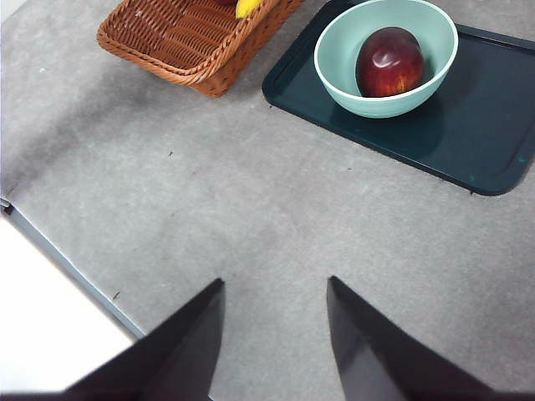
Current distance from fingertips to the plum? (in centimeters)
26.1cm
